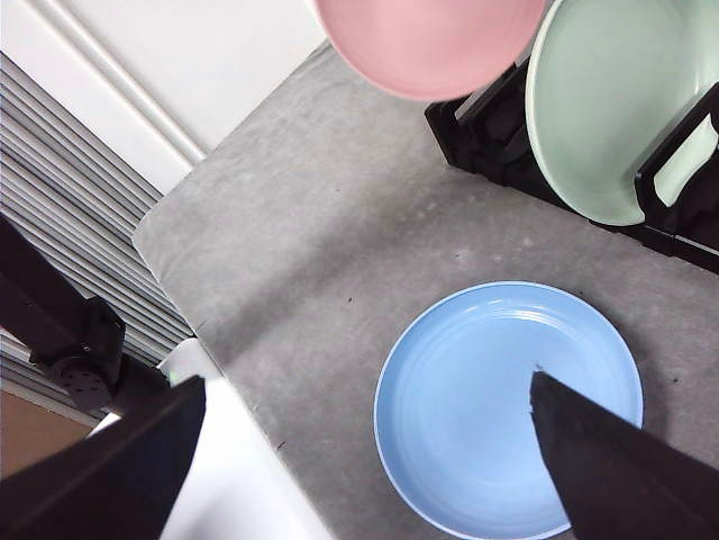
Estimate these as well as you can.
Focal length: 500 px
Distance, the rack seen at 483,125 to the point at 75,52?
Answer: 1214 mm.
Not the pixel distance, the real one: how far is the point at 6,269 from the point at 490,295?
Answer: 398 mm.
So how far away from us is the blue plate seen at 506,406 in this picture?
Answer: 389 mm.
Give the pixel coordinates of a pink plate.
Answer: 433,38
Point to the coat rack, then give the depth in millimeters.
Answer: Not in view.
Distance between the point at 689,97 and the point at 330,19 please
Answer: 299 mm.
